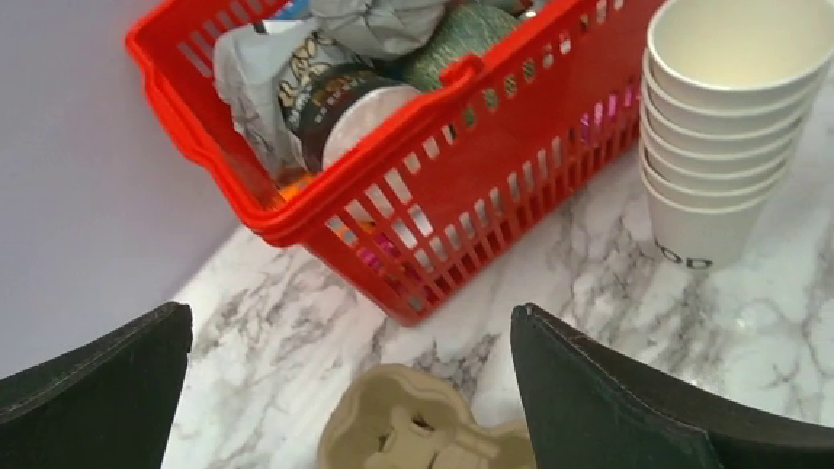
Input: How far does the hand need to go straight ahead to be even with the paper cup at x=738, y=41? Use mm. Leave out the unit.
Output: 227
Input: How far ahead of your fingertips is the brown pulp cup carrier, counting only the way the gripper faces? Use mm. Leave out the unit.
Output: 78
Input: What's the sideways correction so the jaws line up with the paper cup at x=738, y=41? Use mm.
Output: 224 to the right
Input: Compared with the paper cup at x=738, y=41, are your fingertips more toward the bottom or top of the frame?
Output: bottom
